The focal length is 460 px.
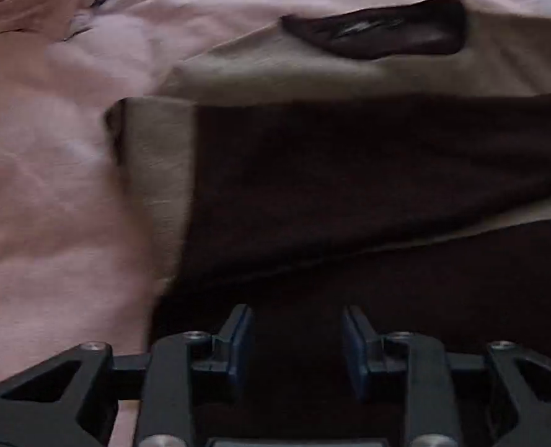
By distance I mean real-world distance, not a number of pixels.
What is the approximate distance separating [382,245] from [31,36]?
40.1 cm

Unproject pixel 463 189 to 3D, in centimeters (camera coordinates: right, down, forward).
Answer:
(10.8, -1.9, 25.0)

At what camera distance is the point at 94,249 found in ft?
0.880

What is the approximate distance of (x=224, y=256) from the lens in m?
0.243

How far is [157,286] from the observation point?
239 mm

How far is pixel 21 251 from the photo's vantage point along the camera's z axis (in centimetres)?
27.0

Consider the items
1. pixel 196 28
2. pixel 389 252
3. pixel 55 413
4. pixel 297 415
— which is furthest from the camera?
pixel 196 28

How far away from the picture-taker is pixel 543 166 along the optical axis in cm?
25.6

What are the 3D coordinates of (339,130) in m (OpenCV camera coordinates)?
(0.040, -0.059, 0.287)

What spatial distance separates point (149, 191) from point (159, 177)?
0.038 feet

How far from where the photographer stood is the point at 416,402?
0.239ft

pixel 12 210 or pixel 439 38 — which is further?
pixel 439 38

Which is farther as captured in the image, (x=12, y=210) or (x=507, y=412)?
(x=12, y=210)

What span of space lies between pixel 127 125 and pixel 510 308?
0.255 m

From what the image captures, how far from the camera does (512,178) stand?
0.827 ft

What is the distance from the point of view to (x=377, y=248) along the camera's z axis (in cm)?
23.9

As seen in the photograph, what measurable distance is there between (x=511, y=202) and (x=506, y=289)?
0.056m

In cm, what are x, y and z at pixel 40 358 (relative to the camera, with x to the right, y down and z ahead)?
(-12.7, 7.4, 22.0)

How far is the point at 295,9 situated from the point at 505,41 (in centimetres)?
18.0

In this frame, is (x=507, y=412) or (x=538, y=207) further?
(x=538, y=207)

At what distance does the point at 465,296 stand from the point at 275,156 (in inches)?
5.43

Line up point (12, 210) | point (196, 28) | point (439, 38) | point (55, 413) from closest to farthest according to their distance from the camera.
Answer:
point (55, 413) < point (12, 210) < point (439, 38) < point (196, 28)

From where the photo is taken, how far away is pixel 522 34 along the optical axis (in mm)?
326
